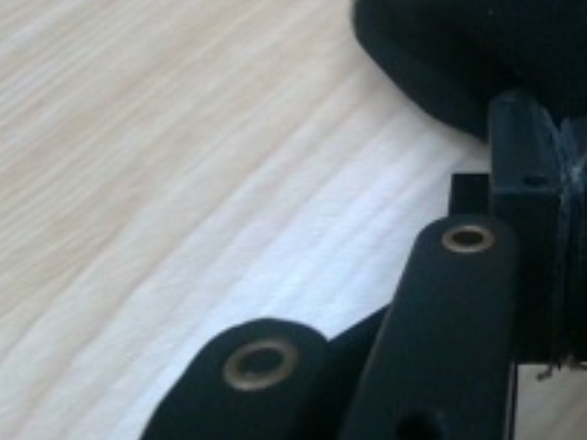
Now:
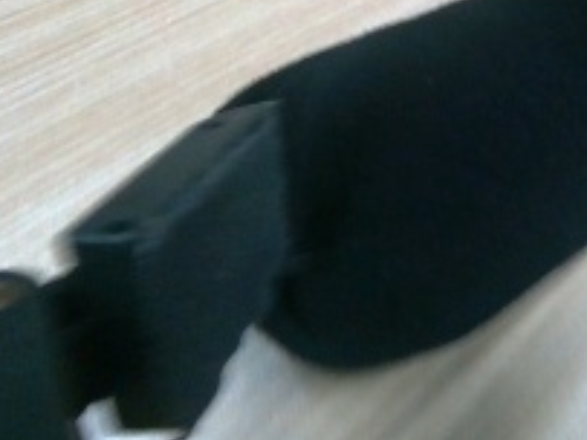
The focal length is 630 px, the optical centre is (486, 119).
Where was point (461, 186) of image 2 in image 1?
out of view
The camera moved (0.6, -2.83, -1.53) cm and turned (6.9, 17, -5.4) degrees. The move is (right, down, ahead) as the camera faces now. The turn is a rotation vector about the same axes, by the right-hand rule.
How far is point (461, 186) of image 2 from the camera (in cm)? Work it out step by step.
In image 1: out of view, so can't triangulate
Depth by eye ≈ 15.6 cm
